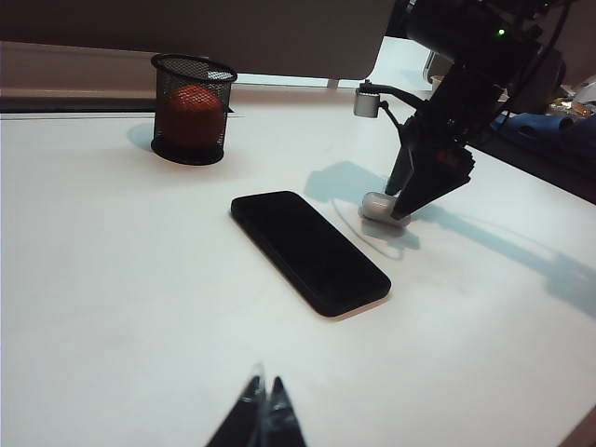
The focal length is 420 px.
the case at (378,206) left or right of hand: right
the case at (378,206) approach depth from the gripper tips: 344 millimeters
